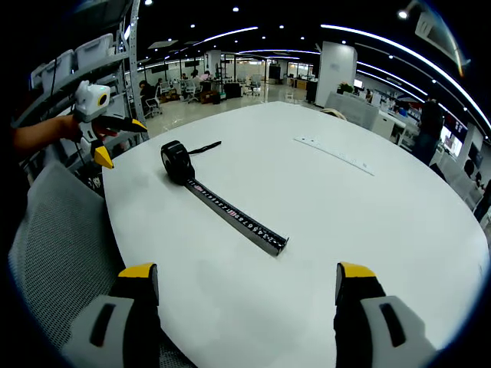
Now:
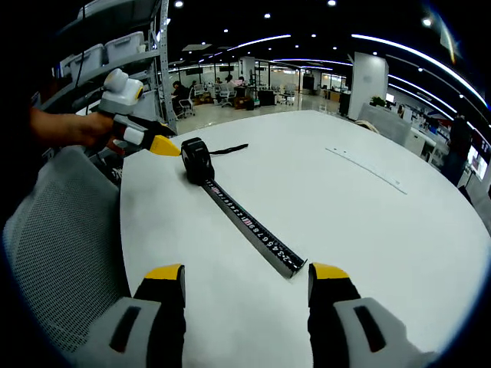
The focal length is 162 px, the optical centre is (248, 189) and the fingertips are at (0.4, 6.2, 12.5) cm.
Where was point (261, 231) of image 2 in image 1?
[245, 220]
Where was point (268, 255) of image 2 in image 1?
[256, 239]
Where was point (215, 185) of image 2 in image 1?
[197, 184]
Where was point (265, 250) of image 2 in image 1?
[252, 235]
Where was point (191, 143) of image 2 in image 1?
[171, 147]
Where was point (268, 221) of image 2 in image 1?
[249, 210]
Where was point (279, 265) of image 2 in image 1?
[266, 246]
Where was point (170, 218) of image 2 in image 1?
[158, 219]
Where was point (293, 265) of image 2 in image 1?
[277, 244]
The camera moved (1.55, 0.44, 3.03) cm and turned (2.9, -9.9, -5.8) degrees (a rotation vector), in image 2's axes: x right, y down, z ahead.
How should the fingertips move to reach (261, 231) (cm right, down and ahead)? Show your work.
Same point in image 1: (245, 220)
Lens distortion: small
With the camera's turn undone = (245, 220) rotated by (-2.9, 9.9, 5.8) degrees = (270, 230)
Parallax in x = 270 - 261 = 9 px, too small to triangulate
Depth by eye ≈ 21.7 cm
Right of the camera ≈ 1.7 cm
Down from the camera ≈ 5.9 cm
From the fingertips = (right, down, depth) - fingertips = (1.7, 5.9, 21.7) - (0.4, 6.2, 12.5) = (1.3, -0.3, 9.2) cm
Between the fingers? no
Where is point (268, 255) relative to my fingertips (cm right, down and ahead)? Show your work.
Same point in image 1: (256, 239)
Lens distortion: too large to triangulate
Depth by eye ≈ 19.2 cm
Right of the camera ≈ 2.6 cm
Down from the camera ≈ 8.4 cm
From the fingertips = (right, down, depth) - fingertips = (2.6, 8.4, 19.2) - (0.4, 6.2, 12.5) = (2.2, 2.2, 6.7) cm
Between the fingers? no
